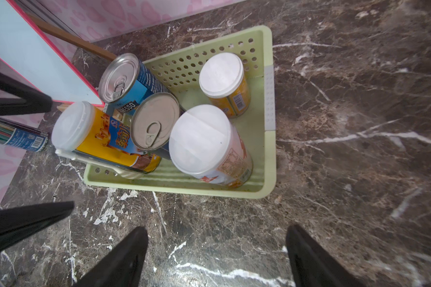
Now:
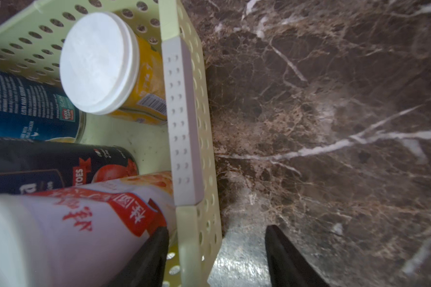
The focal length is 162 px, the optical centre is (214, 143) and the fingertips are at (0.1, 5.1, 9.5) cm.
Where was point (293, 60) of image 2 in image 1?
[323, 89]
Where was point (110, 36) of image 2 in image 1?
[232, 62]
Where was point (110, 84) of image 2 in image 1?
[229, 83]
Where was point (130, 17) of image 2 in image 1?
[243, 55]
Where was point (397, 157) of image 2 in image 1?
[387, 146]
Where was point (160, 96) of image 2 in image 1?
[242, 97]
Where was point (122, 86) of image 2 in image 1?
[235, 84]
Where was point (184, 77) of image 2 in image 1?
[274, 81]
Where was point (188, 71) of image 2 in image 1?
[274, 79]
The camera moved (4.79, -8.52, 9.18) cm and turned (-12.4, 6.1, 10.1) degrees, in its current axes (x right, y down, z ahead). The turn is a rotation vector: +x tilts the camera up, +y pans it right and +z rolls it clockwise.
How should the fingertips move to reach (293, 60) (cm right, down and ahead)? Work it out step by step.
In image 1: (323, 89)
Lens distortion: small
Corrected for the turn = (323, 89) rotated by (12.4, -6.1, -10.1) degrees = (296, 33)
Disparity in y = 33 - 60 = -27 px
Pixels from centre = 33 - 143 = -110 px
Depth = (focal length * move down - pixels from centre * move ahead) / disparity = (162 * (-8.52) - (-110) * 9.18) / (-27) = (-1380.24 - (-1009.8)) / (-27) = -370.44 / (-27) = 13.7 cm
Right of the camera: about 6.7 cm
Down from the camera: about -6.6 cm
From the fingertips = (right, down, depth) - fingertips = (6.7, -6.6, 13.7) - (0.1, 5.1, 9.5) = (6.6, -11.7, 4.2) cm
Between the fingers? no
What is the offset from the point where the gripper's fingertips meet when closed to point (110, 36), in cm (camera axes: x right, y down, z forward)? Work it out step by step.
In image 1: (232, 62)
Lens distortion: small
Corrected for the turn = (232, 62) rotated by (12.4, -6.1, -10.1) degrees = (196, 12)
Disparity in x = 196 - 110 = 86 px
Pixels from centre = 196 - 214 = -18 px
Depth = (focal length * move right - pixels from centre * move ahead) / disparity = (162 * 4.79 - (-18) * 9.18) / 86 = (775.98 - (-165.24)) / 86 = 941.22 / 86 = 10.9 cm
Right of the camera: about -7.1 cm
Down from the camera: about -6.7 cm
From the fingertips = (right, down, depth) - fingertips = (-7.1, -6.7, 10.9) - (0.1, 5.1, 9.5) = (-7.2, -11.8, 1.4) cm
Between the fingers? no
